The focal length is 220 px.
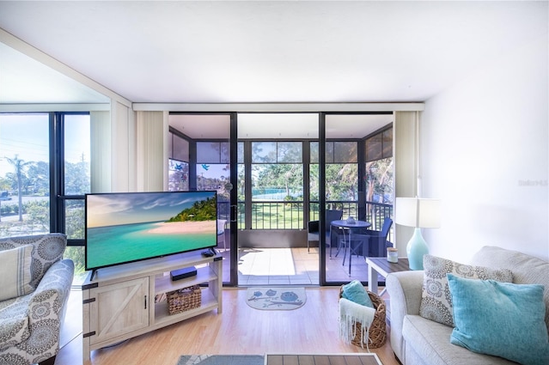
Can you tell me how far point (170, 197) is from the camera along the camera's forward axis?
7.38 ft

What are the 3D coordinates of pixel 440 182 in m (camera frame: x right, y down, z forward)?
(1.92, 0.00, 2.55)

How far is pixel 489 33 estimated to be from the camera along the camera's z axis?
1538 millimetres

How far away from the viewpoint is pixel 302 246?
4.71 m

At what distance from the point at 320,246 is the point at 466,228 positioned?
5.26ft

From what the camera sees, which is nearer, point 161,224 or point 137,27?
point 137,27

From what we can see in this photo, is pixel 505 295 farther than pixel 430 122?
No

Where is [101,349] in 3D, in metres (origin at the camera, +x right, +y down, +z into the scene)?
(-1.48, 1.43, 1.88)

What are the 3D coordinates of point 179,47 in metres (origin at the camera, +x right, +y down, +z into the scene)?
(-0.73, -1.04, 1.69)

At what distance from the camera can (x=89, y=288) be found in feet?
5.77

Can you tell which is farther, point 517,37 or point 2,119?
point 2,119

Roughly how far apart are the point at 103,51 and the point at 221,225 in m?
2.10

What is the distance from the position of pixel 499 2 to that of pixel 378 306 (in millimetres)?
2357

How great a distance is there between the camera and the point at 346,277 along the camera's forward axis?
10.3ft

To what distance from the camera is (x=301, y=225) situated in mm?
4878

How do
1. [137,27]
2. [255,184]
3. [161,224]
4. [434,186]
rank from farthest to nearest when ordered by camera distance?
[255,184] > [434,186] > [161,224] > [137,27]

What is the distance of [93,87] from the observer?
2.28 m

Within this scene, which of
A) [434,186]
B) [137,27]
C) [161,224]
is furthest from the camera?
[434,186]

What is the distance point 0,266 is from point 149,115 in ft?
6.62

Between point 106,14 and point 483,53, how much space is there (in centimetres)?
276

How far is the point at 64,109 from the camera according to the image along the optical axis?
9.21 ft

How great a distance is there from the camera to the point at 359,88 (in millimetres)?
2431

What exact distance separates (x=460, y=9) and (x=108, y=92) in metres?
3.19
